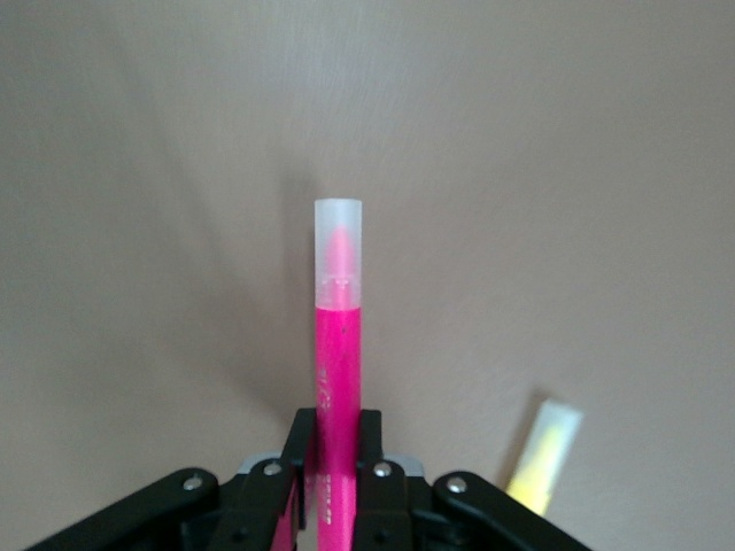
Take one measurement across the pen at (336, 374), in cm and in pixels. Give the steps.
Actual span ≈ 1.5 cm
Edges: (316, 374), (361, 374)
Apparent span = 361 - 316 = 45 px
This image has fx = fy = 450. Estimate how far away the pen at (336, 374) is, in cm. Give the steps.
Distance from the camera = focal length · actual span / apparent span = 450 · 1.5 / 45 = 15.0 cm
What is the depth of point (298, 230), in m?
0.169
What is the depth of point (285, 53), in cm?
16.4
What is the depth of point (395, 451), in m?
0.179
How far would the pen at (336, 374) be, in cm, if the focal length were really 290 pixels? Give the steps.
Distance from the camera = focal length · actual span / apparent span = 290 · 1.5 / 45 = 9.7 cm
